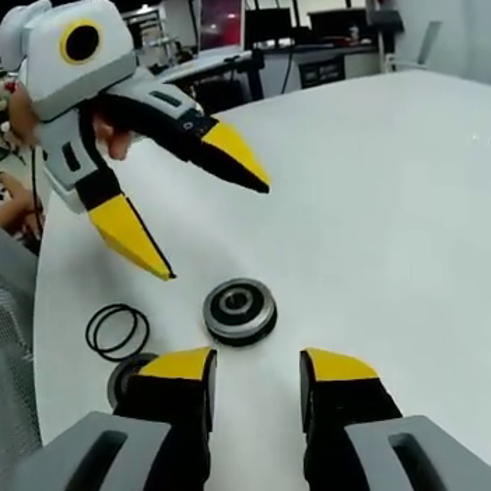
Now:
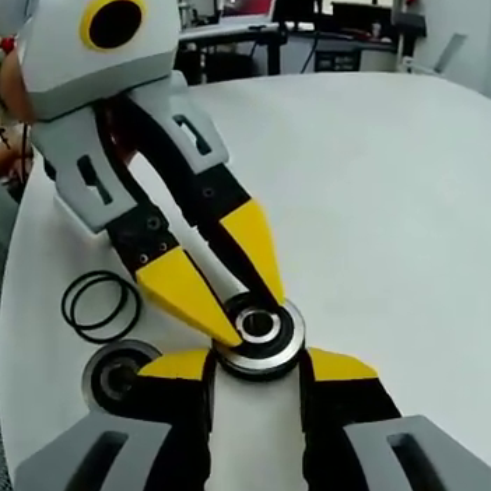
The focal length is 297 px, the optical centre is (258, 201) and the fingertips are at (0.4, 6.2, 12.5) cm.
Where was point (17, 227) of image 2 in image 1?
[40, 269]
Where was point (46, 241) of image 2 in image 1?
[67, 279]
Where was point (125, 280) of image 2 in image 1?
[135, 309]
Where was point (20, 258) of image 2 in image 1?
[45, 298]
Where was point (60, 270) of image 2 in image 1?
[82, 305]
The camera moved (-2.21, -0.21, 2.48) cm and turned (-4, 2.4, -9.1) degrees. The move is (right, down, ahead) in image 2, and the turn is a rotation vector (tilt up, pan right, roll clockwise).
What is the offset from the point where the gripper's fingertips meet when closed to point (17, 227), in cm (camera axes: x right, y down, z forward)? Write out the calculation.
Match in image 1: (40, 269)
Lens distortion: too large to triangulate
Estimated depth: about 19.8 cm
Right of the camera: about -21.3 cm
Down from the camera: about 2.3 cm
From the fingertips = (right, down, depth) - fingertips = (-21.3, 2.3, 19.8) - (0.4, 6.2, 12.5) = (-21.7, -3.9, 7.3) cm
Would closing now pinch that exact spot? no
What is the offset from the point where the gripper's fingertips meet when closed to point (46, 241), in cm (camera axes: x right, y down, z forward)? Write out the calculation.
Match in image 1: (67, 279)
Lens distortion: too large to triangulate
Estimated depth: about 18.6 cm
Right of the camera: about -16.4 cm
Down from the camera: about 3.1 cm
From the fingertips = (right, down, depth) - fingertips = (-16.4, 3.1, 18.6) - (0.4, 6.2, 12.5) = (-16.8, -3.1, 6.1) cm
Would closing now pinch that exact spot? no
